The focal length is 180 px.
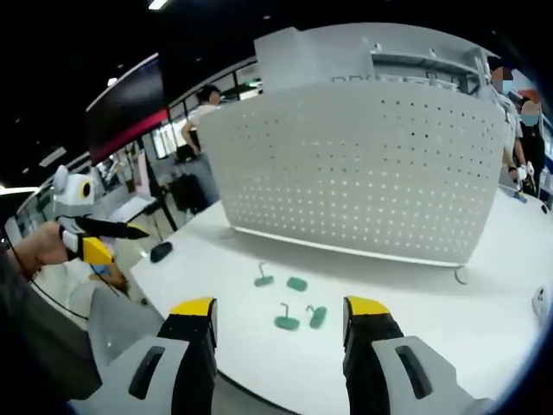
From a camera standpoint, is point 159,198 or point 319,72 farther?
point 319,72

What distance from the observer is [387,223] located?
0.332 m

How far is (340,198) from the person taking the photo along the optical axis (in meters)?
0.358

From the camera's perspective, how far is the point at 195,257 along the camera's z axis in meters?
0.500

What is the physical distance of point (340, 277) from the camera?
1.190ft

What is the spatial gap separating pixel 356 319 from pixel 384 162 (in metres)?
0.291

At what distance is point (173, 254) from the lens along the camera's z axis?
0.526 m

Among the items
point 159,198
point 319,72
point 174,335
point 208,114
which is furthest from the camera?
point 319,72

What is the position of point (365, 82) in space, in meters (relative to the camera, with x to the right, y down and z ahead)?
(0.141, -0.215, 0.218)

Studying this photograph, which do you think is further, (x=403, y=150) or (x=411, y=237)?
(x=411, y=237)

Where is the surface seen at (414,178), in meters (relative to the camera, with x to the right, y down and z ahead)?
(0.241, -0.063, 0.260)

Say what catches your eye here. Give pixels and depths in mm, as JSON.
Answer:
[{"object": "plate", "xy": [363, 164], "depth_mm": 300}]

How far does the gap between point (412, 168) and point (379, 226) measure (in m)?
0.141

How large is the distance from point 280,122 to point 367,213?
0.837 feet

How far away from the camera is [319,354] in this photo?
228 millimetres

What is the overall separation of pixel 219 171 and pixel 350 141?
358 mm

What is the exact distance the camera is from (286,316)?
0.304 meters

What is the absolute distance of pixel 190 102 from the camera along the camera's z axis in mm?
4032
